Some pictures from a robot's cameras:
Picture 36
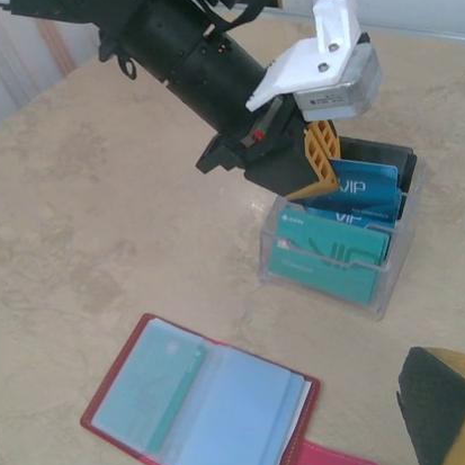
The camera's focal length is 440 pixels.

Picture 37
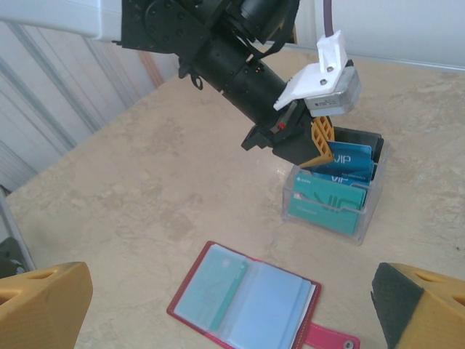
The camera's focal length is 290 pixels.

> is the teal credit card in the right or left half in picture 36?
right
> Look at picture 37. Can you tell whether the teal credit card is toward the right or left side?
right
